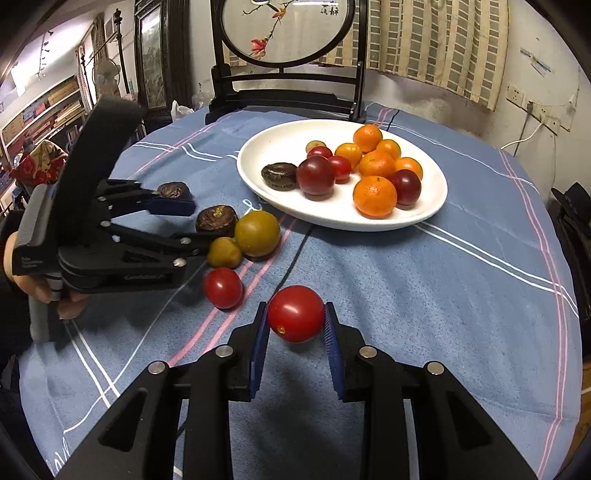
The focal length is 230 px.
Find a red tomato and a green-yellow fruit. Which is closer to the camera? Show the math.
Red tomato: at (296, 314), depth ~ 10.8 cm
Green-yellow fruit: at (257, 233), depth ~ 17.5 cm
Depths: 10.8 < 17.5
Closer to the camera: red tomato
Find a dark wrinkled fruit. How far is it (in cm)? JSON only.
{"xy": [216, 219], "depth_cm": 20.0}
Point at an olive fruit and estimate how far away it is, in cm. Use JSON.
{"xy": [224, 253], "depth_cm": 17.8}
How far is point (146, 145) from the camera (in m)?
0.390
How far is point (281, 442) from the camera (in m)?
0.100
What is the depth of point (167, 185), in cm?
24.0
